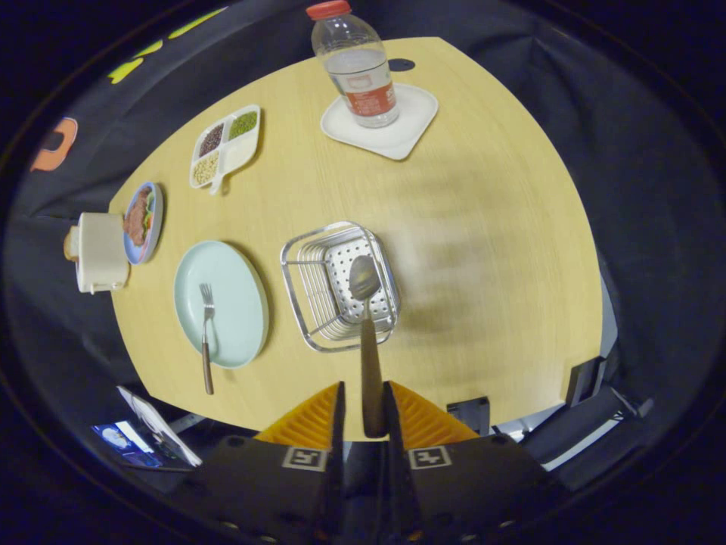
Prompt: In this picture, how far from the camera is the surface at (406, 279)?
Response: I'd say 26.1 centimeters.

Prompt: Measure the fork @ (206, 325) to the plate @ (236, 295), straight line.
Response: 10.0 centimeters or so.

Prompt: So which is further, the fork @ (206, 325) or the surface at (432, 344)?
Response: The farther one is the fork @ (206, 325).

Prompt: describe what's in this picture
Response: A gripper holds a spoon over a metal wire basket on a light wood table, with a fork on a pale green plate, a bottle on a white plate, a divided dish of grains or beans, a plate of food and a white toaster-like item around it.

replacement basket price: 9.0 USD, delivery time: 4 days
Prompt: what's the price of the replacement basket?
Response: 9.0 USD

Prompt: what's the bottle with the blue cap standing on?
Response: The bottle's cap is actually red, and it's standing on a white plate.

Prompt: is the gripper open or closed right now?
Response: It's mostly closed, with the jaws around the handle of a spoon.

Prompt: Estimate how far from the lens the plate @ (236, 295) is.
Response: That's 31.1 centimeters.

